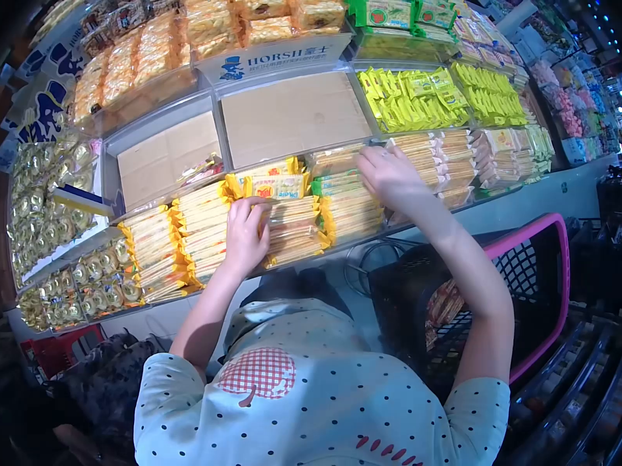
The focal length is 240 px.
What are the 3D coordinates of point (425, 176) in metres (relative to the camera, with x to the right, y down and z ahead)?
(0.254, -0.128, 0.482)

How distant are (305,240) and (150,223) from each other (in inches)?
13.34

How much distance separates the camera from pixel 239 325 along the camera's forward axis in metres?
0.422

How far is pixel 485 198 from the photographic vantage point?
55.6cm

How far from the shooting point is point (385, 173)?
0.306 meters

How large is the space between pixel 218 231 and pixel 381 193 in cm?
30.4

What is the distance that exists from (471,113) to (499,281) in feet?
1.571

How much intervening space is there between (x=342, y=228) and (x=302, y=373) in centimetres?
33.8

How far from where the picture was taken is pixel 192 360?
0.314 meters

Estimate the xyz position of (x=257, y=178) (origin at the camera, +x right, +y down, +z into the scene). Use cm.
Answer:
(-9.7, -9.9, 41.7)

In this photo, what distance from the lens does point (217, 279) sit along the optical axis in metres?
0.358

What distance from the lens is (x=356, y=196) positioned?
513 mm

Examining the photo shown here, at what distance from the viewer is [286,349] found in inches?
8.99

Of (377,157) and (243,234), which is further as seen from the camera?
(243,234)

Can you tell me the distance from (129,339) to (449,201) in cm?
198.3

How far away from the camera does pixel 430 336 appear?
605 millimetres

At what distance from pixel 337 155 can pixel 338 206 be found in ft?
0.360

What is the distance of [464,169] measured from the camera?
508 millimetres

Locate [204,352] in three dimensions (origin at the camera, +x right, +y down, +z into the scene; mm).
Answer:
(-178, 194, 332)
